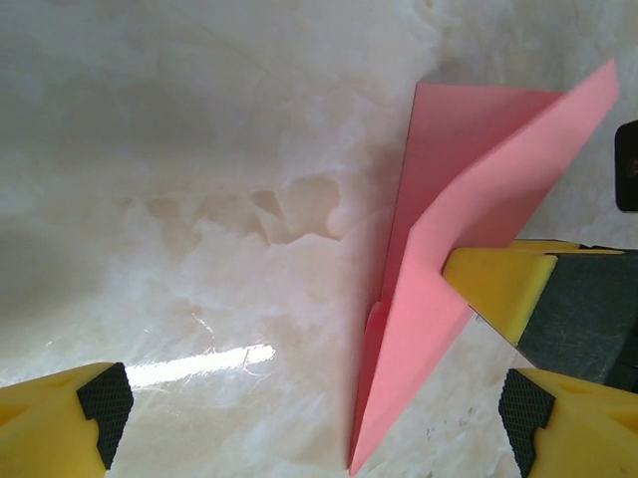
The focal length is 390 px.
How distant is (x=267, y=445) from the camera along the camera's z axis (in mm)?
168

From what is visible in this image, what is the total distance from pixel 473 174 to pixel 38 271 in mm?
149

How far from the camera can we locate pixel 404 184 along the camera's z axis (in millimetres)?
182

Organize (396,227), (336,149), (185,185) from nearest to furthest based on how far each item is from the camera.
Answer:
1. (185,185)
2. (336,149)
3. (396,227)

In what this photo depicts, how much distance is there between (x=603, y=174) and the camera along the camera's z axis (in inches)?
12.77

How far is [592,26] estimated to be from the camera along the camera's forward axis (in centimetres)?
26.2

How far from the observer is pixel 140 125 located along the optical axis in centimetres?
11.5

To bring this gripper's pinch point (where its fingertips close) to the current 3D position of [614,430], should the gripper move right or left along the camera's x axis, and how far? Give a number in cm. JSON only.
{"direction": "right", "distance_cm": 4.9}

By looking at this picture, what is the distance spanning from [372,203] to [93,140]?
11.1 cm

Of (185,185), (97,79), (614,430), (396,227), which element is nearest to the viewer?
(614,430)

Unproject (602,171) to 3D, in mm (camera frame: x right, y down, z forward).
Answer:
(241, -59, 322)

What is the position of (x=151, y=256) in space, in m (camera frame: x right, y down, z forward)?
(-0.051, 0.004, 0.124)

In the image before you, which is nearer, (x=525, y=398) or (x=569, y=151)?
(x=525, y=398)

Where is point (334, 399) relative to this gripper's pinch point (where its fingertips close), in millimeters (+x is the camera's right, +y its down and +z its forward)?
(10, 41, 93)

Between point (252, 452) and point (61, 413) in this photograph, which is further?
point (252, 452)

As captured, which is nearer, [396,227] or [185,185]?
[185,185]

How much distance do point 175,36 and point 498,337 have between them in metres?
0.265

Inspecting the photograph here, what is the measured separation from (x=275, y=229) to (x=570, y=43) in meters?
0.240

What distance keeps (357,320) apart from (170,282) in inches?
3.59

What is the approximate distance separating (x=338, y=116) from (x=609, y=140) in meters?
0.288

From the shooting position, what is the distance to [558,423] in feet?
0.244

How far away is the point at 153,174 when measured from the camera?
11.9 cm

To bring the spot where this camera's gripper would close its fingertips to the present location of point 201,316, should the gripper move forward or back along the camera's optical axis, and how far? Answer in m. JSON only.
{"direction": "forward", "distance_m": 0.044}

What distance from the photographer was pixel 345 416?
0.638 feet

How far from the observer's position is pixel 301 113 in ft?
0.476

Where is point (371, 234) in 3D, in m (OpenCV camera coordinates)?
(0.027, -0.004, 0.179)

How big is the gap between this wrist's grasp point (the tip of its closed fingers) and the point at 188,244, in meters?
0.065
